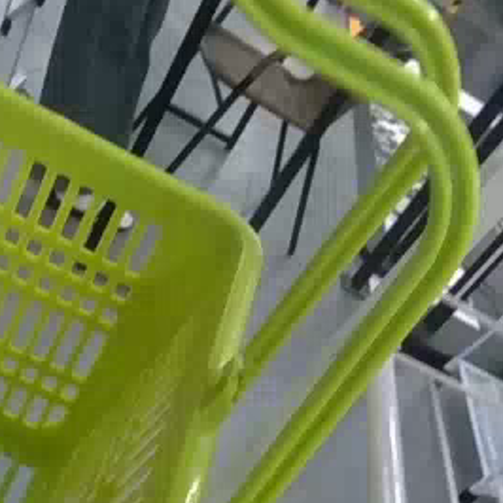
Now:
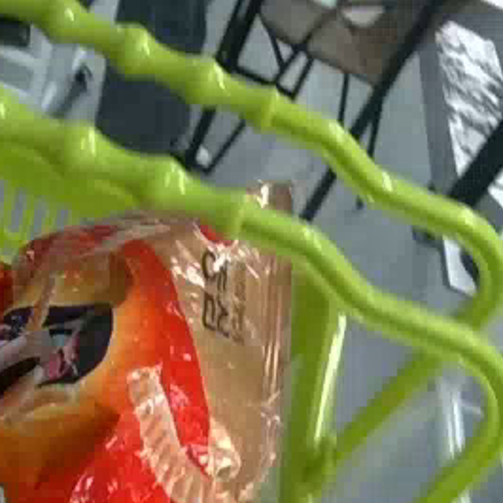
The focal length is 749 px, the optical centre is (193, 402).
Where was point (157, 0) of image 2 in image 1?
[99, 26]
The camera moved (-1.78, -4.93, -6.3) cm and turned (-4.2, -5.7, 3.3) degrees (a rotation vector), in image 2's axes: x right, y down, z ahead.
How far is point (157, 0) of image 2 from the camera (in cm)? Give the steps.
Match in image 1: (99, 26)
Lens distortion: too large to triangulate
Estimated depth ≈ 164.6 cm
